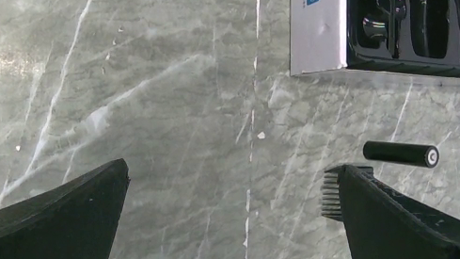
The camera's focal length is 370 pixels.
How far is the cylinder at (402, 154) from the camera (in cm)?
33.1
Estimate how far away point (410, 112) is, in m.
0.374
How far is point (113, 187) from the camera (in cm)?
13.5
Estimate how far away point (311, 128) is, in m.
0.314
